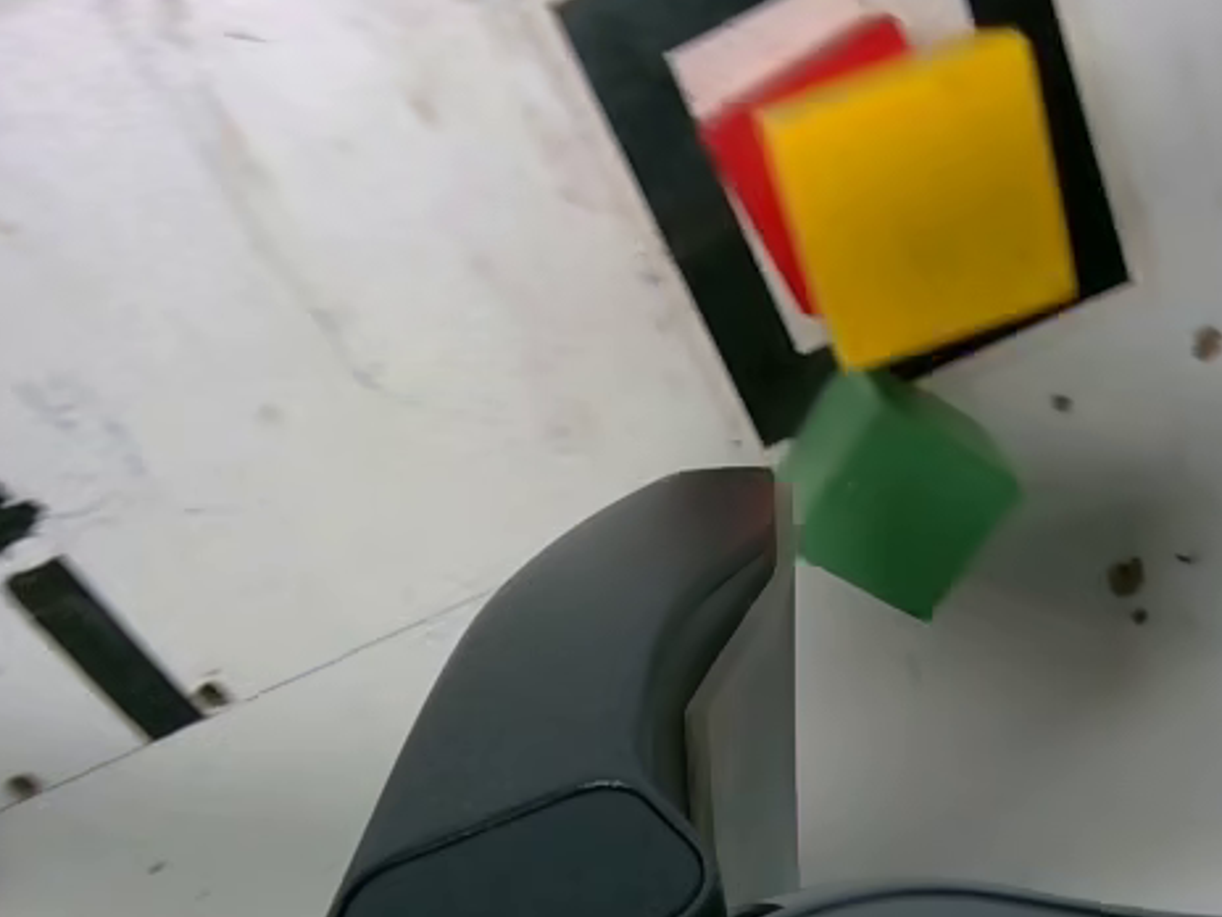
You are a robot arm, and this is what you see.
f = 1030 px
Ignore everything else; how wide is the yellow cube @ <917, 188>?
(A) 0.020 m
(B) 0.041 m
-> (B) 0.041 m
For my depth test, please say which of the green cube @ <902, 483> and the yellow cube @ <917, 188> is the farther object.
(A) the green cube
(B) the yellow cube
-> (A) the green cube
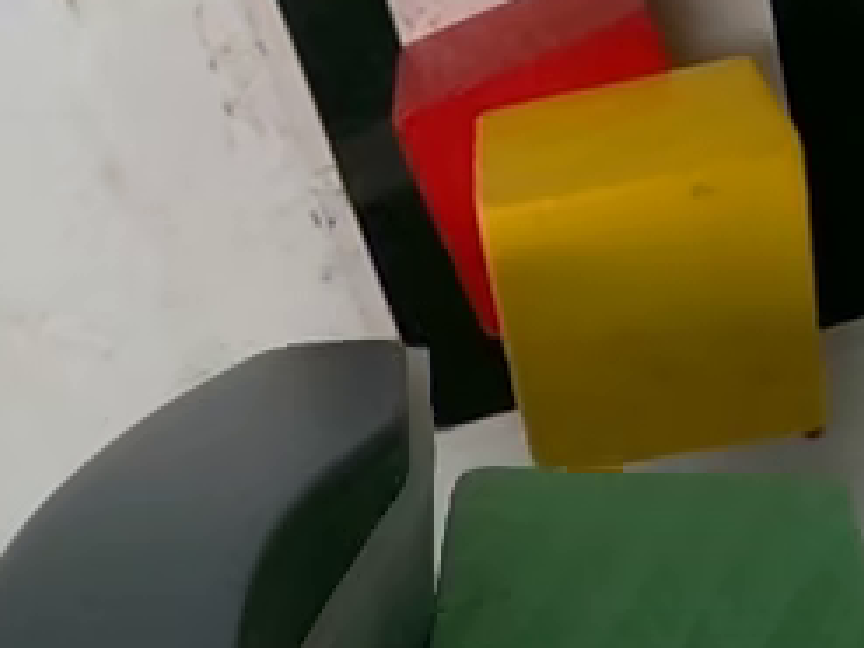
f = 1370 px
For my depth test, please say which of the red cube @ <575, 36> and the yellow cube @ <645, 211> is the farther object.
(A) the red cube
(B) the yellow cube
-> (A) the red cube
